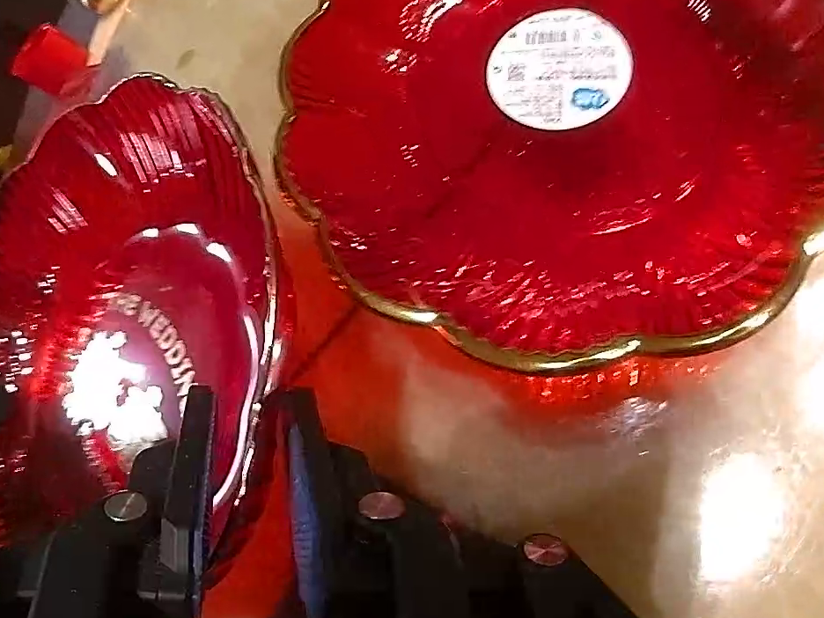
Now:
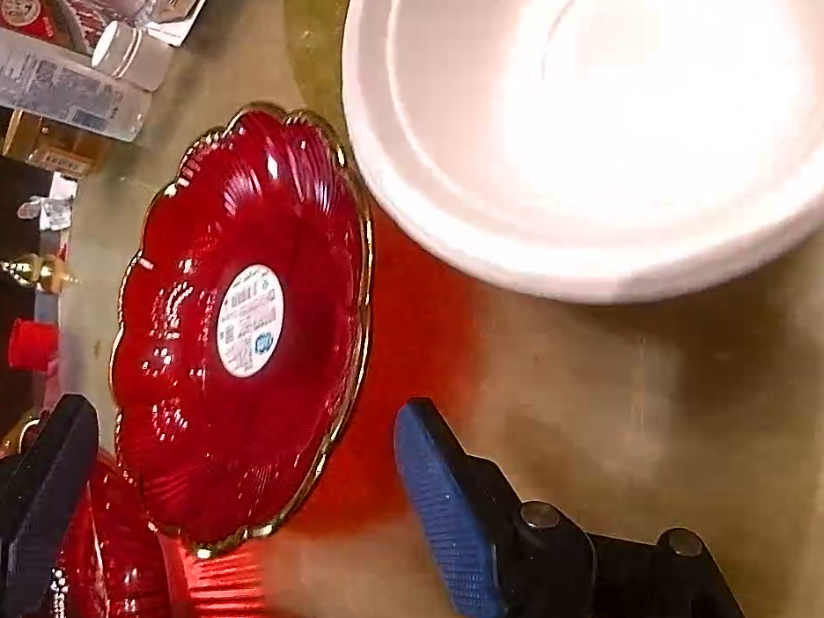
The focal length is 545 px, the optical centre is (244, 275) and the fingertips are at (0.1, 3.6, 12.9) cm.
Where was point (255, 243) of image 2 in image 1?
out of view
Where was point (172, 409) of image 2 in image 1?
[394, 129]
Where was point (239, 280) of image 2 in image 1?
[543, 18]
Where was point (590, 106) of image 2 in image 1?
out of view
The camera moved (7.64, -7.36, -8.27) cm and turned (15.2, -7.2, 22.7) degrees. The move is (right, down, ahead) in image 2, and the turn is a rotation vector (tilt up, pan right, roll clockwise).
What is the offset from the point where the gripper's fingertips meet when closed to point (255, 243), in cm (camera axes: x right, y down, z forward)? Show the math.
Same point in image 1: out of view, so can't triangulate
Depth by eye: about 21.2 cm
Right of the camera = (x - centre x) * depth / focal length = (255 - 244) * 21.2 / 545 = 0.4 cm
Down from the camera = (y - centre y) * depth / focal length = (243 - 275) * 21.2 / 545 = -1.2 cm
Offset = (right, down, depth) - fingertips = (0.4, -1.2, 21.2) - (0.1, 3.6, 12.9) = (0.3, -4.8, 8.3) cm
Would the fingertips close on that exact spot? no
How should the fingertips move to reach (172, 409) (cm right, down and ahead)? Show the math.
Same point in image 1: (394, 129)
Lens distortion: small
Corrected for the turn = (394, 129) rotated by (-15.2, 7.2, -22.7) degrees = (420, 212)
Parallax in x = 420 - 172 = 248 px
Pixels from centre = 420 - 244 = 176 px
Depth = (focal length * move right - pixels from centre * move ahead) / parallax = (545 * 7.64 - 176 * (-8.27)) / 248 = (4163.8 - (-1455.52)) / 248 = 5619.32 / 248 = 22.7 cm
Right of the camera: about -3.1 cm
Down from the camera: about 5.8 cm
Offset = (right, down, depth) - fingertips = (-3.1, 5.8, 22.7) - (0.1, 3.6, 12.9) = (-3.2, 2.2, 9.8) cm
Would the fingertips close on that exact spot? no
